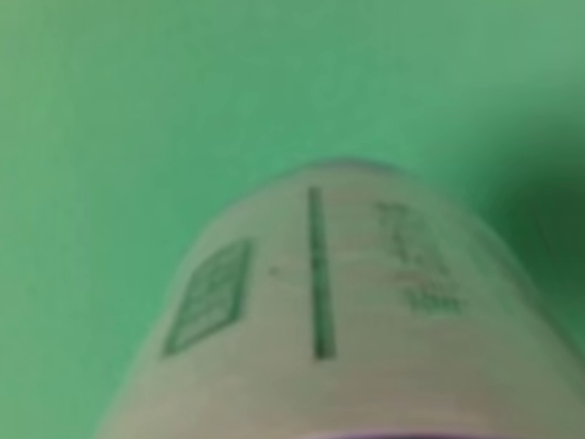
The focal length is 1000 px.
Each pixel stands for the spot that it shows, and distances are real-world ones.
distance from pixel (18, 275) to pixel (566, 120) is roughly 19 cm
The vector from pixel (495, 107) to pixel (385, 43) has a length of 4 cm.
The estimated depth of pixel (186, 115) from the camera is 33 cm.
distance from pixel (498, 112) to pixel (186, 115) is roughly 10 cm
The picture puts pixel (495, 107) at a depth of 33 cm.
